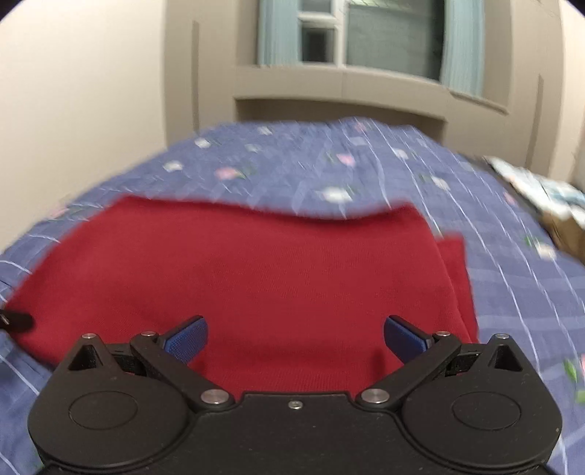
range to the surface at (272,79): 144.5 cm
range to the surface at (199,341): 11.7 cm
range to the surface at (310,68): 138.1 cm
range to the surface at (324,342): 17.1 cm
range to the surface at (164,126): 167.1 cm
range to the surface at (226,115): 160.1 cm
